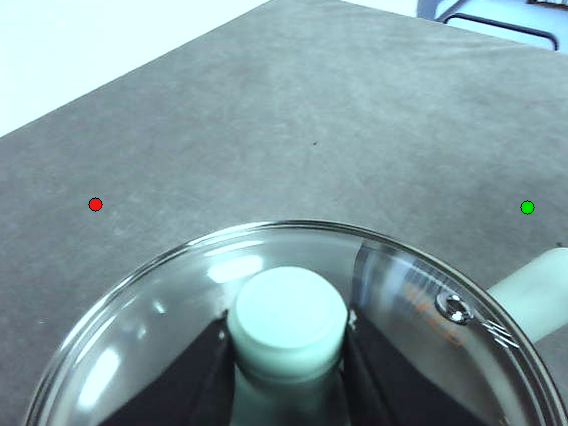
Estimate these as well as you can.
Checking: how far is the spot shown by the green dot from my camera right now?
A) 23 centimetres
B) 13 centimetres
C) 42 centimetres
C
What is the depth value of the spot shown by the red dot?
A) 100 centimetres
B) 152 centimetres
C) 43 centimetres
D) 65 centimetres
C
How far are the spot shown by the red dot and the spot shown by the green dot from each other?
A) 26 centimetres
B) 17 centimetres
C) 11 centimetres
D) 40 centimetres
D
